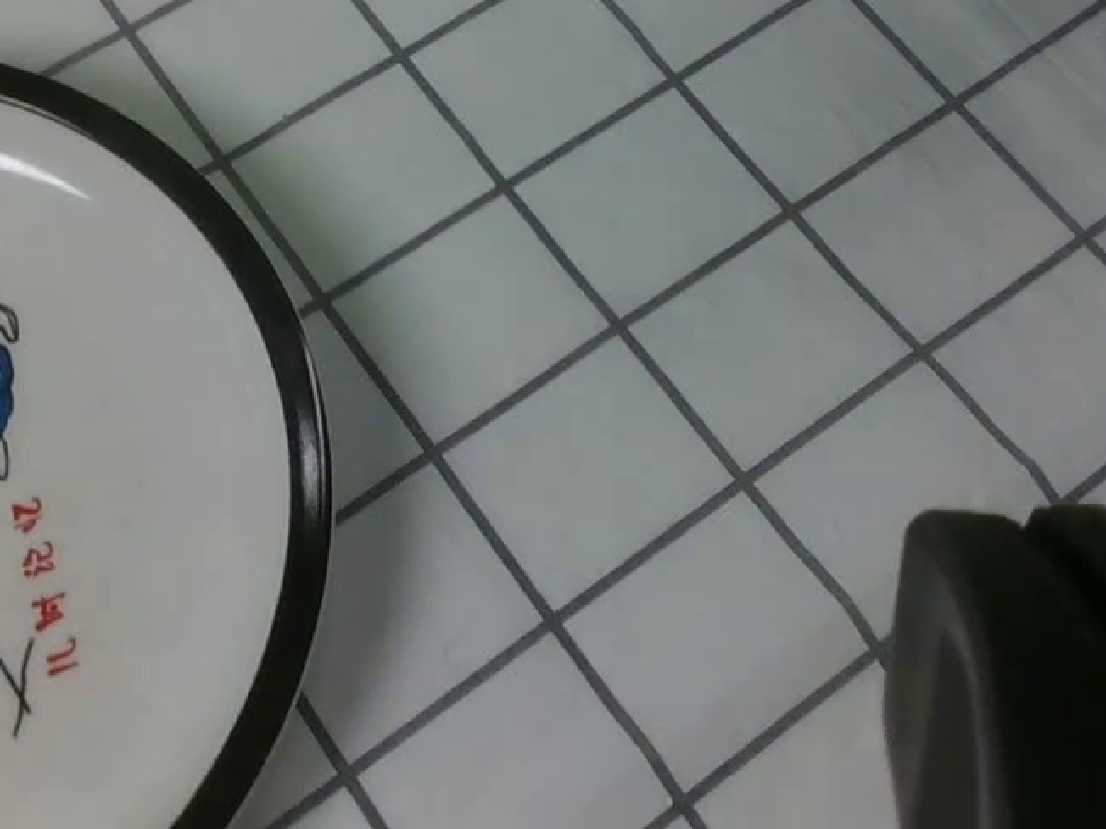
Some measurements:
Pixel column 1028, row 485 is 0 mm above the table.
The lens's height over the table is 298 mm.
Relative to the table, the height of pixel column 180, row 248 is 16 mm.
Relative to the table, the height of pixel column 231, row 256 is 22 mm.
